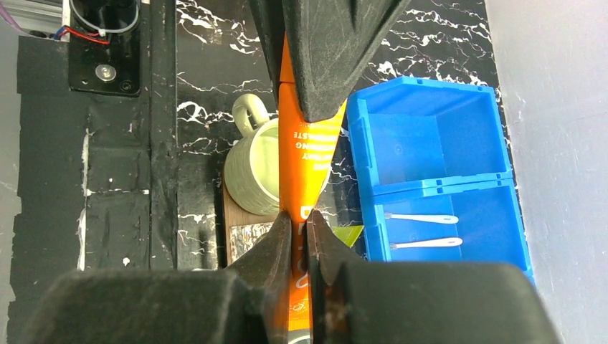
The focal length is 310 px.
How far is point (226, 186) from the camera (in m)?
0.367
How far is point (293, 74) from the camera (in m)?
0.113
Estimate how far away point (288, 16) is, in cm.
10.2
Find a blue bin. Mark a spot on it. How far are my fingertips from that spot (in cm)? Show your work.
Where the fingertips would meet: pixel (288, 212), depth ≈ 14.9 cm
Blue bin: pixel (425, 127), depth ≈ 57.6 cm
Ahead = object depth − fingertip depth = 57.6 − 14.9 = 42.7 cm
Right of the fingertips ≈ 23.3 cm
Down from the fingertips ≈ -10.7 cm
Total distance = √(ahead² + right² + down²) = √(42.7² + 23.3² + (-10.7)²) = 49.8 cm
